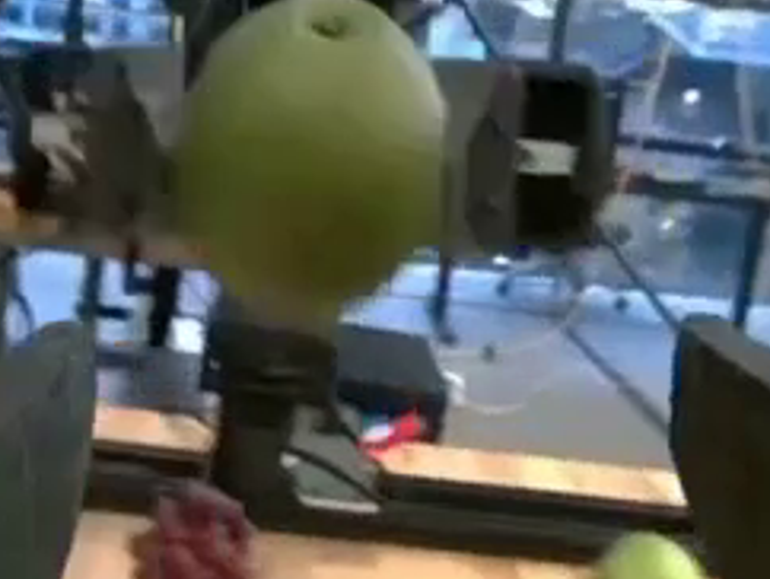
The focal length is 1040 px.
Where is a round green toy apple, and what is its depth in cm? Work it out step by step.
Position in the image: (316, 109)
Edge pixels: (199, 248), (421, 57)
Size in the image = sqrt((421 - 199)^2 + (248 - 57)^2) = 293 px
True size ≈ 6.6 cm
Depth = focal length * true size / size in the image = 1040 * 6.6 / 293 = 23.4 cm
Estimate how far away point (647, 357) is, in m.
3.964
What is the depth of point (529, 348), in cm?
396.1
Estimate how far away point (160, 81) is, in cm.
30.2
